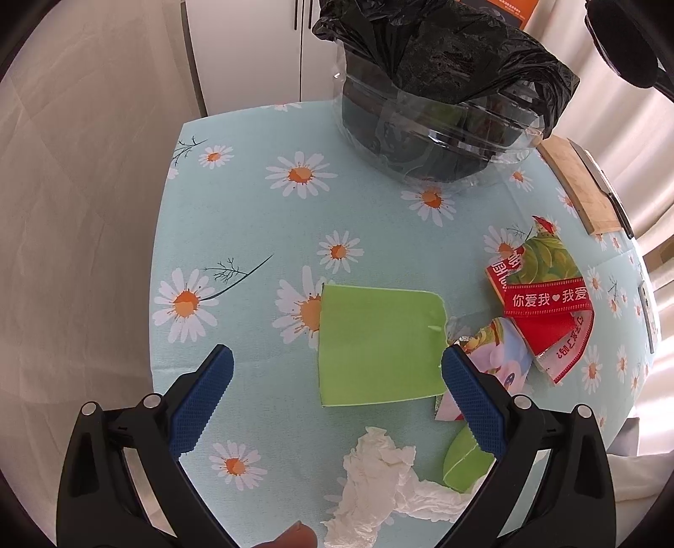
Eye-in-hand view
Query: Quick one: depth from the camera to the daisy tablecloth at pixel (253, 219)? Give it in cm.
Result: about 21.2 centimeters
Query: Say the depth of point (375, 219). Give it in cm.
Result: about 22.4 centimeters
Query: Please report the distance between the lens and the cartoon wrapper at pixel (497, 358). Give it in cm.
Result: about 14.1 centimeters
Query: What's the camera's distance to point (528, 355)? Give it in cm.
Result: about 16.0 centimeters
